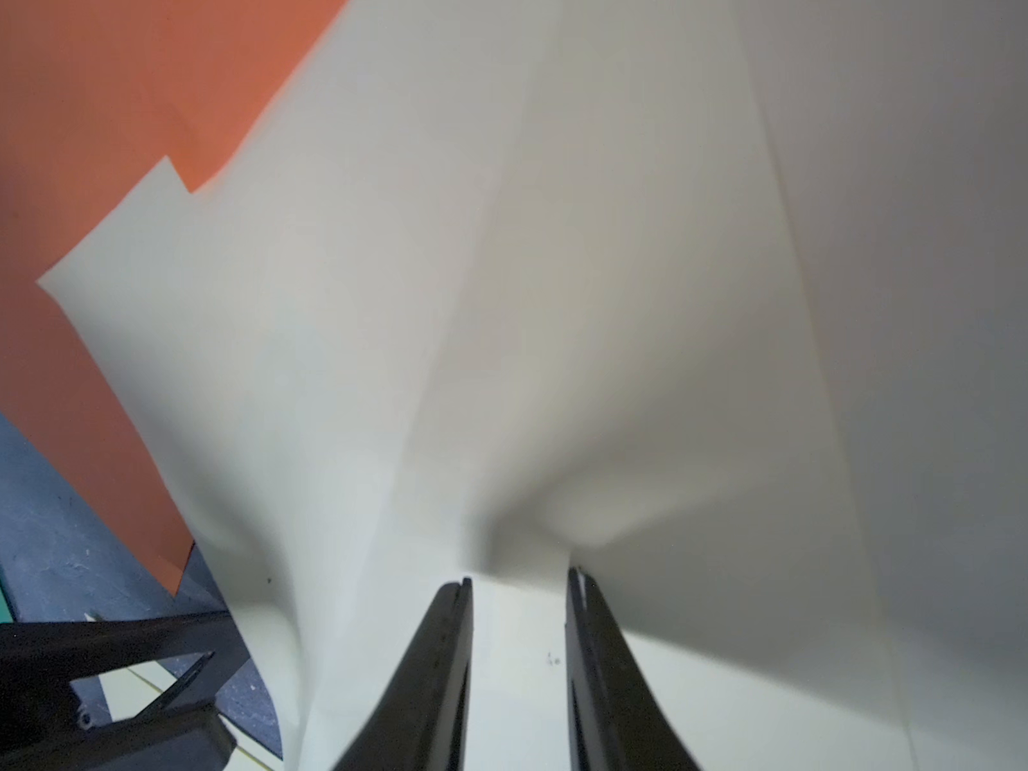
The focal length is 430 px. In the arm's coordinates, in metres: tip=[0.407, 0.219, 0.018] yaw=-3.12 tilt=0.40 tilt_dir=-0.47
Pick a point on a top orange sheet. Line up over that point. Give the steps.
Top orange sheet: at (56, 94)
Going straight down, the gripper lands at: (527, 591)
Offset right in the picture ~ -0.130 m
Offset up in the picture ~ 0.109 m
Picture right, in the arm's axes = (cos(yaw), sin(yaw)) = (cos(-3.12), sin(-3.12)) = (-1.000, -0.022)
Picture up, in the arm's axes = (-sin(yaw), cos(yaw)) = (0.022, -1.000)
Move = offset right * picture right + offset up * picture up = -0.130 * (-1.000, -0.022) + 0.109 * (0.022, -1.000) = (0.132, -0.106) m
Goal = tip + move = (0.407, 0.219) + (0.132, -0.106) = (0.539, 0.113) m
Length of the move = sqrt(0.132**2 + (-0.106)**2) = 0.169 m
Already lined up (within 0.02 m)? 0.169 >= 0.02, so no
